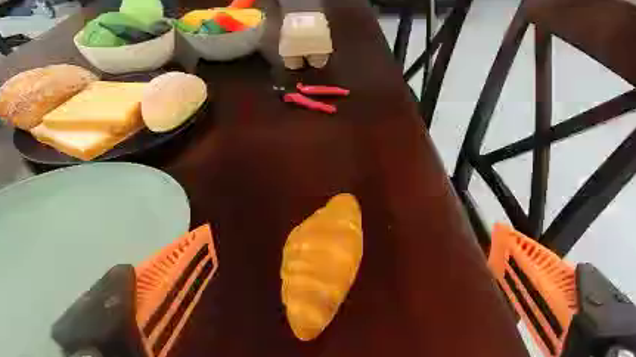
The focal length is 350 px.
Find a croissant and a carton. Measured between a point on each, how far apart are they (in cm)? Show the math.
Croissant: pixel (320, 269), depth ≈ 27.3 cm
Carton: pixel (306, 36), depth ≈ 59.8 cm
Gap in the image plane ≈ 30.7 cm
Depth gap = 59.8 − 27.3 = 32.5 cm
Total distance = √(gap in the image plane² + depth gap²) = √(30.7² + 32.5²) = 44.7 cm
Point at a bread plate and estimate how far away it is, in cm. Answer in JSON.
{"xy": [143, 142], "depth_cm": 44.6}
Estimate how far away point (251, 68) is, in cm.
64.0
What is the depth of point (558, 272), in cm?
13.9
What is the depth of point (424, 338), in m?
0.27
